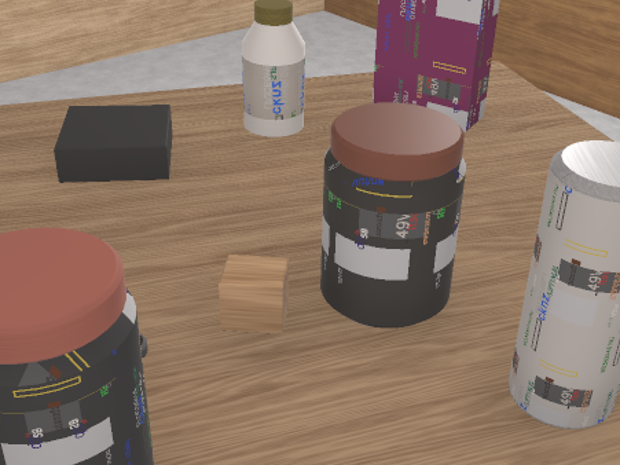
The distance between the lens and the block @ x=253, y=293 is 44.0 centimetres.
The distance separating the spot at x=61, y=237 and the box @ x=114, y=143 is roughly 31.1 centimetres.
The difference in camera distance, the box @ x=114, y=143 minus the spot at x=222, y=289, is 15.2 centimetres.
